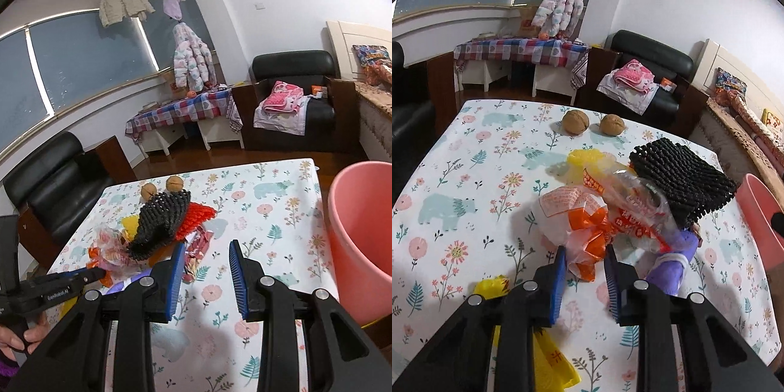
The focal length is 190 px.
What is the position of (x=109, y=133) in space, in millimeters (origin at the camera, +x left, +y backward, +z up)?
(955, -1795, 681)

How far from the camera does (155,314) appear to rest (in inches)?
2.41

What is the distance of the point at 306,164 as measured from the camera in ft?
0.94

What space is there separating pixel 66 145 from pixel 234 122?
1.40m

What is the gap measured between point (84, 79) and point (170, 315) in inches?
84.72

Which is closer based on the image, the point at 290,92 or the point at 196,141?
the point at 290,92

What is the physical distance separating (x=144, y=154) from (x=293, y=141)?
1.72m

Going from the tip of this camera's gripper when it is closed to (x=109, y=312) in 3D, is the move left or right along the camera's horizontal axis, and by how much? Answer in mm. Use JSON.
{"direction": "left", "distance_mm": 45}

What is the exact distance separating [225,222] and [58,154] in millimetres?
1560

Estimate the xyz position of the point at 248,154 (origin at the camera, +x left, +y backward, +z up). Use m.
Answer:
(-0.420, -1.439, 0.339)

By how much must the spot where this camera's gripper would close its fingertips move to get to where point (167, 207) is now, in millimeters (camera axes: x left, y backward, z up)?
(41, -80, 26)

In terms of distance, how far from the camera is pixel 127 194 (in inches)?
17.22

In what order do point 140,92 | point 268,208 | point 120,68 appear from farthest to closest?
point 140,92 → point 120,68 → point 268,208

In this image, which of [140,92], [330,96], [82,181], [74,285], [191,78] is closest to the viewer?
[74,285]

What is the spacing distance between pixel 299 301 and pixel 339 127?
4.405 ft

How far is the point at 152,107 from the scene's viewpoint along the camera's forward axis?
6.362ft

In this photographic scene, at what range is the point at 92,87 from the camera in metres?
1.49

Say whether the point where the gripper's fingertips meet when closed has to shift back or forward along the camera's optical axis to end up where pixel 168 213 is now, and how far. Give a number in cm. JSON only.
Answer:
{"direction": "forward", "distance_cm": 7.0}

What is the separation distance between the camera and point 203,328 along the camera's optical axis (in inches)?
6.01

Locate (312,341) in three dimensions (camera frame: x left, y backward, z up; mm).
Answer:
(-44, -44, -57)

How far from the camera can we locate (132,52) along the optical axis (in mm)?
1757

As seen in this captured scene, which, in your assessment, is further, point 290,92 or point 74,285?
point 290,92

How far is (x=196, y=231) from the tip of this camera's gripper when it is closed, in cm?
11.0

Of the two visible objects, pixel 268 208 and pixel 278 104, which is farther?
pixel 278 104

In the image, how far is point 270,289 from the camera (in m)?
0.07

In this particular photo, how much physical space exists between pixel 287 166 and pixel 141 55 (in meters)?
2.58

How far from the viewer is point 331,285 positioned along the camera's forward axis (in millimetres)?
129
